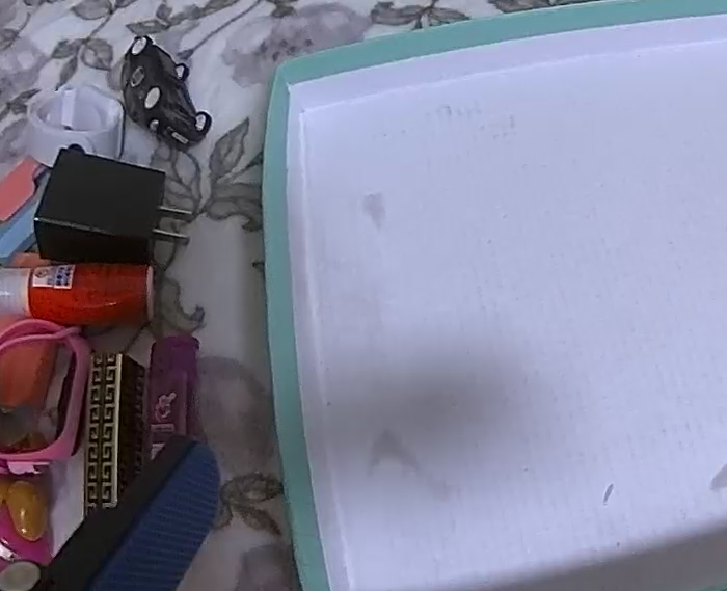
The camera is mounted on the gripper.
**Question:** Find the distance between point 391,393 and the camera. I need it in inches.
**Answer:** 8.7 in

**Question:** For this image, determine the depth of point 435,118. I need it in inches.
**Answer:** 10.5 in

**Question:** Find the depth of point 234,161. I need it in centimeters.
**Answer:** 28.5 cm

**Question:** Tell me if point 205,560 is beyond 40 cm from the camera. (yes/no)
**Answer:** no

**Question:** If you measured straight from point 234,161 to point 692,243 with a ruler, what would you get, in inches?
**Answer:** 7.9 in

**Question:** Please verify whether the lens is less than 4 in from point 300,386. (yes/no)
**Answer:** no

